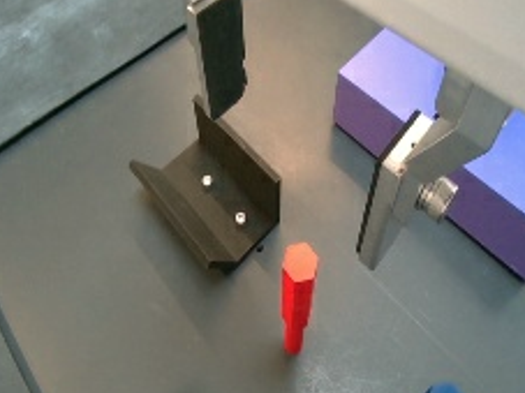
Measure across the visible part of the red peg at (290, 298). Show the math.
Actual size ≈ 2.1 cm
Edges: (280, 297), (310, 300)
Size in the image = √((310 − 280)² + (300 − 297)²) = 30 px
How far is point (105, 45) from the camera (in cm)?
44.7
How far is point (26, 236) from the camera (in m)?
0.351
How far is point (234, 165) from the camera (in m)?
0.361
